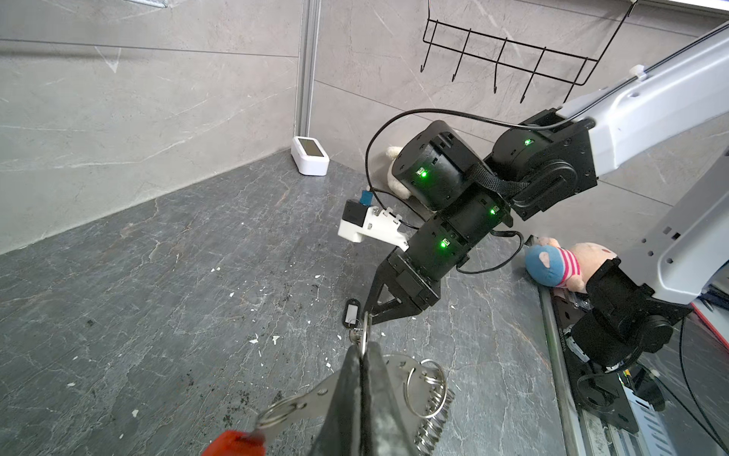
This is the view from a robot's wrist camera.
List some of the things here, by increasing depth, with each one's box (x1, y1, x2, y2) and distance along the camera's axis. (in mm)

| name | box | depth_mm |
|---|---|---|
| plush doll | [525, 238, 617, 293] | 488 |
| white digital clock | [291, 136, 330, 176] | 641 |

